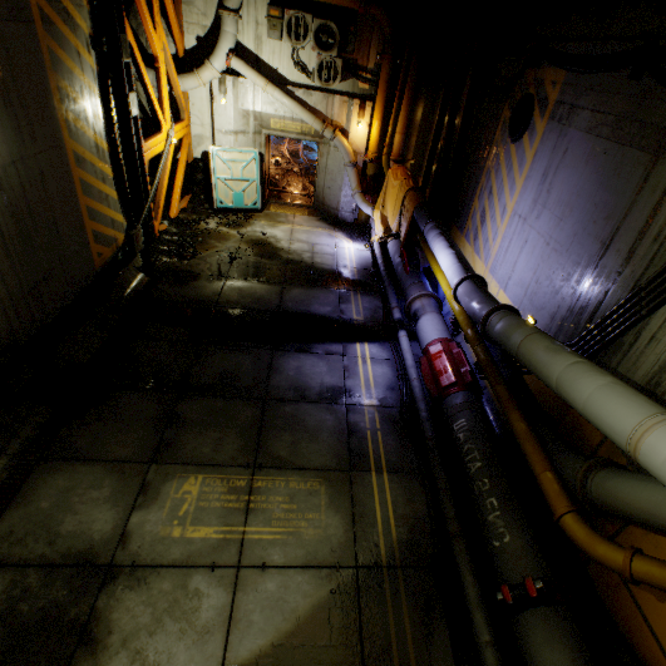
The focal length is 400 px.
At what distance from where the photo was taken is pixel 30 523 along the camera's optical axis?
5.15 metres

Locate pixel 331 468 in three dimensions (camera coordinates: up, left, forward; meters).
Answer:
(-2.17, 0.00, 6.31)

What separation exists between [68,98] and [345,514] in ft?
26.8

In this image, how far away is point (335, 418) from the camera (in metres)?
7.22

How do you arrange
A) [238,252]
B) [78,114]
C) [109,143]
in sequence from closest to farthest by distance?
[78,114] → [109,143] → [238,252]

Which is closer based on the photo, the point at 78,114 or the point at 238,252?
the point at 78,114

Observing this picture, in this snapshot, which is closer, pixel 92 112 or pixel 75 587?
pixel 75 587

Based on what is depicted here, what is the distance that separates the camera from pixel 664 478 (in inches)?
111

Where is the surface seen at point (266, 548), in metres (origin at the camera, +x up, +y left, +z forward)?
(-2.83, 0.85, 5.17)

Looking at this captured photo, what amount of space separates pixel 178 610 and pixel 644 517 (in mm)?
4955

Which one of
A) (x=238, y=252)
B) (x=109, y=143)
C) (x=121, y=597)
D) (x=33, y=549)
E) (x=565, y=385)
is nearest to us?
(x=565, y=385)

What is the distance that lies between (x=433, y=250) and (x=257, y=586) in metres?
7.09

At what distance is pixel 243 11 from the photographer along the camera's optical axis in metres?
12.7

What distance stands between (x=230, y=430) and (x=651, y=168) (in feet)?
22.6

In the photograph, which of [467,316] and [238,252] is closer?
[467,316]

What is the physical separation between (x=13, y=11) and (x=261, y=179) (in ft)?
32.7

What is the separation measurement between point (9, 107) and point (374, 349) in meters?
7.13

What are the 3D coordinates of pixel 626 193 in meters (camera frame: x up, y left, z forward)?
(1.78, -3.79, 5.05)

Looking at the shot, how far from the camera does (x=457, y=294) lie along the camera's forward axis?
7227 millimetres

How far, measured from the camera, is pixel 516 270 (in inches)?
297

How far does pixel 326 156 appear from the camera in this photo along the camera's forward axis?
15038mm

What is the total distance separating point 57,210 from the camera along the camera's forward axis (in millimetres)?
7123

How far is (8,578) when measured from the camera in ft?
15.2
